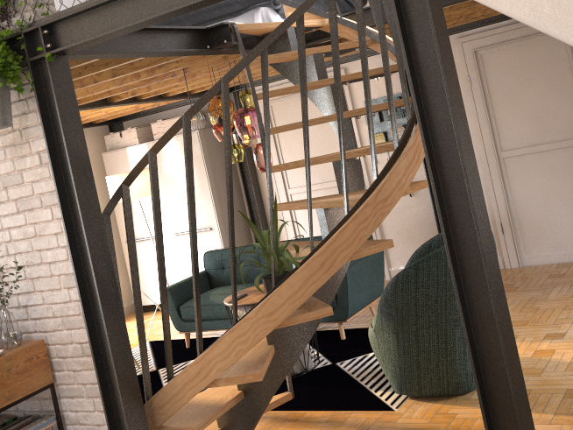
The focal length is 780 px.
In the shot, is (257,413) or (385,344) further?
(385,344)

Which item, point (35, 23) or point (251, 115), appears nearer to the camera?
point (35, 23)

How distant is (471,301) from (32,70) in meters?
2.33

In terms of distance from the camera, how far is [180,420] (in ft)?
13.4

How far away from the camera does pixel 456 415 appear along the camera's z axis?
447 centimetres

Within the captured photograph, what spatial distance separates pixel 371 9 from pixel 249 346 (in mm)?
2475

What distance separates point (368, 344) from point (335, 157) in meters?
2.25

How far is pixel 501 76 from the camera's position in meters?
7.33

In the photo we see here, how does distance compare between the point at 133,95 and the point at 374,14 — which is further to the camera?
the point at 133,95

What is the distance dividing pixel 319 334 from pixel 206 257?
5.11ft

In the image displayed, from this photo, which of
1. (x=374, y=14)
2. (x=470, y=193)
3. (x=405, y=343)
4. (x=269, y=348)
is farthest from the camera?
(x=374, y=14)

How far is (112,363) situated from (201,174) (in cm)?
501

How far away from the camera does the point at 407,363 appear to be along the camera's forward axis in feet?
15.5

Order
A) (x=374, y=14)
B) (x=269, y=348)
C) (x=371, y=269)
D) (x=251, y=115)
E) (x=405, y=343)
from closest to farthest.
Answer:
(x=269, y=348) → (x=405, y=343) → (x=374, y=14) → (x=251, y=115) → (x=371, y=269)

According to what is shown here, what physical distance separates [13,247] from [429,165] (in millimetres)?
2435

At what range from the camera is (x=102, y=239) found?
383cm

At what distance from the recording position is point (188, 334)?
24.1 feet

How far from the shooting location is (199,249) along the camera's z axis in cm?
890

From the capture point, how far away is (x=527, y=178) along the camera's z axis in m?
7.41

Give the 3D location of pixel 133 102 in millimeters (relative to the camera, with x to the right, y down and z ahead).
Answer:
(-1468, -1083, 7380)

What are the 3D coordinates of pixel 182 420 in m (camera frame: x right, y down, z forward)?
(-0.53, 1.04, 4.06)

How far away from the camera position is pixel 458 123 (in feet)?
8.95

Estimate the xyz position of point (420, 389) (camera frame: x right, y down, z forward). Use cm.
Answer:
(80, 103, 476)
